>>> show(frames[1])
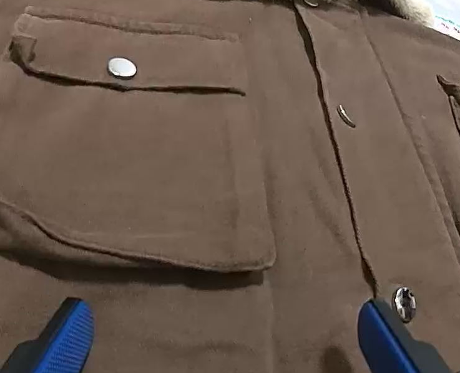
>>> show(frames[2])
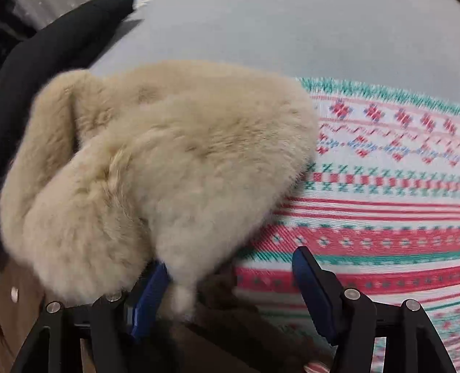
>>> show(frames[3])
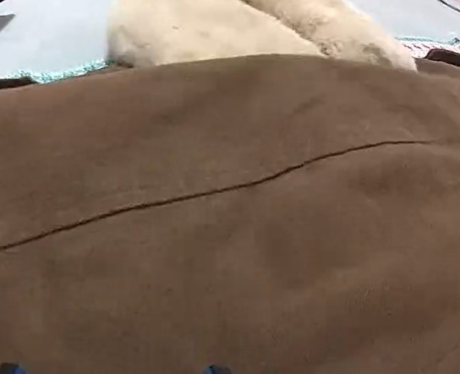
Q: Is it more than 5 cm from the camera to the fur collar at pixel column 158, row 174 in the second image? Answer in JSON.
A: {"answer": true}
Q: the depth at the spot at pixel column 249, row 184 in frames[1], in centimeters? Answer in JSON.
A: {"answer_cm": 15.1}
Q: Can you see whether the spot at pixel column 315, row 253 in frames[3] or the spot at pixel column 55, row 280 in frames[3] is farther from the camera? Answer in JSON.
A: {"answer": "spot at pixel column 315, row 253 in frames[3]"}
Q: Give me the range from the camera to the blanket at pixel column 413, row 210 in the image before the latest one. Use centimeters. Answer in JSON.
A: {"answer_cm": 11.1}
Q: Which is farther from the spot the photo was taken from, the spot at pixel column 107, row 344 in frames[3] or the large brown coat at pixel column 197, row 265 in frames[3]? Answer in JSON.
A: {"answer": "large brown coat at pixel column 197, row 265 in frames[3]"}
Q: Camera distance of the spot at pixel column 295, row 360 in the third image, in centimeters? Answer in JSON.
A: {"answer_cm": 11.3}
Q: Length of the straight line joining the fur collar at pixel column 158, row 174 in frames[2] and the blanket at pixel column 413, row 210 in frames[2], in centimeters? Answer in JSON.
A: {"answer_cm": 15.5}
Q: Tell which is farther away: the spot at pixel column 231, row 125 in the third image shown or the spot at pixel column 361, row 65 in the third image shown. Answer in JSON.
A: {"answer": "spot at pixel column 361, row 65 in the third image shown"}
